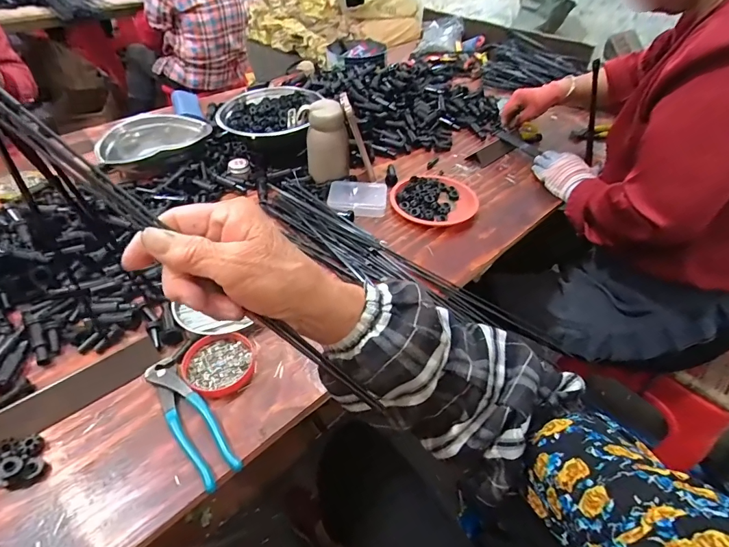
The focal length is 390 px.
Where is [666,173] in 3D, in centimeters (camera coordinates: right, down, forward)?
(45.4, -15.1, 58.9)

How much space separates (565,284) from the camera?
0.805m

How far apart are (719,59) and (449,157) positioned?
515mm

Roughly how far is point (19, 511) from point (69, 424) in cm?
8.2

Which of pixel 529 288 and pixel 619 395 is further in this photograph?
pixel 619 395

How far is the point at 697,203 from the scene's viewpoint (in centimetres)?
58.0

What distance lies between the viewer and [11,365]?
46.2 cm

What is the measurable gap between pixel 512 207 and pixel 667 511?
60.2 centimetres

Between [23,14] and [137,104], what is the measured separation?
1.785ft

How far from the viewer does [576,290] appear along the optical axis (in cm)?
78.4

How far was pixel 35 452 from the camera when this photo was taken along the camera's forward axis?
1.306 ft

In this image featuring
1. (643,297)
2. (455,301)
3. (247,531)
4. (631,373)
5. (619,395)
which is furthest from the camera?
(619,395)

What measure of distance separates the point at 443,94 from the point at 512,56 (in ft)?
1.236

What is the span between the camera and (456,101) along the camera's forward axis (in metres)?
1.031

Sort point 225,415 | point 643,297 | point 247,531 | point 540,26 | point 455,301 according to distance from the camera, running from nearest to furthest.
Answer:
point 225,415, point 455,301, point 643,297, point 247,531, point 540,26

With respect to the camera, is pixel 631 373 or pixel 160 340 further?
pixel 631 373

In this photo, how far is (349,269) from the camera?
0.595 metres

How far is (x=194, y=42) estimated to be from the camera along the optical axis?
1707mm

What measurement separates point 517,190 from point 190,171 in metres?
0.641

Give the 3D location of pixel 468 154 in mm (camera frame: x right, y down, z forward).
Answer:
(237, -271, 895)

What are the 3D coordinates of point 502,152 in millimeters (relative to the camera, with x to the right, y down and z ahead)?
(315, -276, 896)

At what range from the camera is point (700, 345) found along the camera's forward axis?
2.198 ft

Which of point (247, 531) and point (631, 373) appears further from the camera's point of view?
point (247, 531)
